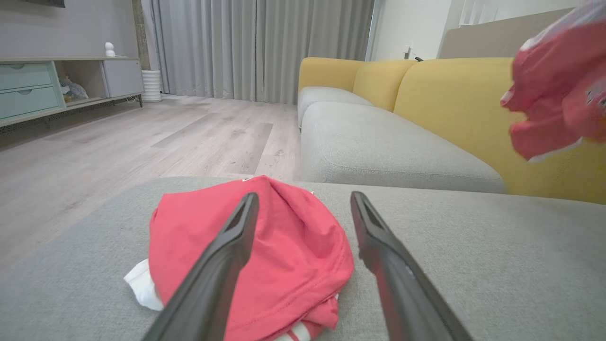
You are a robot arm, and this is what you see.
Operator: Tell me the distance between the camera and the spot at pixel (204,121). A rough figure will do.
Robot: 215 cm
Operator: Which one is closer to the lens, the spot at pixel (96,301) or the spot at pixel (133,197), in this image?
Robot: the spot at pixel (96,301)
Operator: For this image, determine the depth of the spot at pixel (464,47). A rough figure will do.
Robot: 138 cm
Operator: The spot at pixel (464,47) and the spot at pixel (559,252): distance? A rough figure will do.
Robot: 158 cm
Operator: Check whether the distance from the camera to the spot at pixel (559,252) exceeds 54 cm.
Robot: nope
